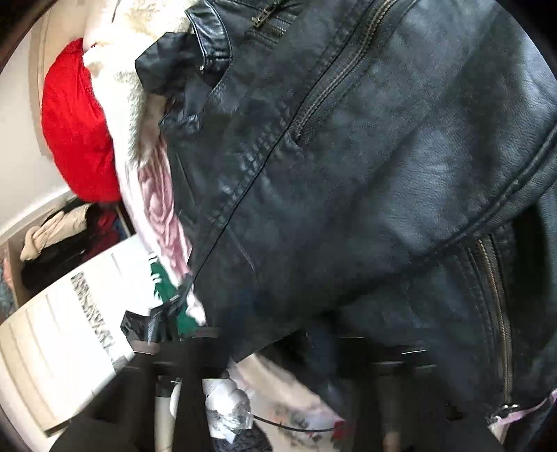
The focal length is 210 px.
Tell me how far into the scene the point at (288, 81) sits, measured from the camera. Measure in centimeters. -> 10.8 centimeters
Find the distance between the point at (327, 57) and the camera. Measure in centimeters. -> 8.5 centimeters
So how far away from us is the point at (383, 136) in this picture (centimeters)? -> 9.0 centimeters
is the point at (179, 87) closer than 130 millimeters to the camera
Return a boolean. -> False
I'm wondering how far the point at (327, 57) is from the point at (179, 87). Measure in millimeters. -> 187 millimeters
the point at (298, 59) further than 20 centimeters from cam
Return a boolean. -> False
